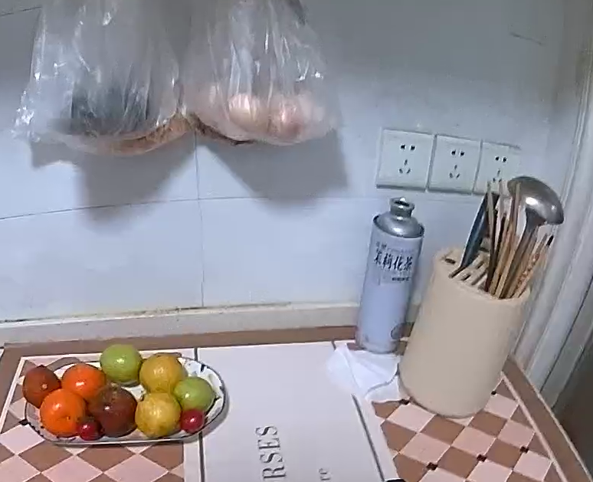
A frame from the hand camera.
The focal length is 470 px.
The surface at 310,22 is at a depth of 59.4 centimetres.
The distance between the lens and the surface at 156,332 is 74.3 centimetres.
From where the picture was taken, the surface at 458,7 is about 62.3 centimetres away.
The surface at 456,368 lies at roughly 61.7 centimetres from the camera.
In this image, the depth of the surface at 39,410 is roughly 54.7 centimetres.
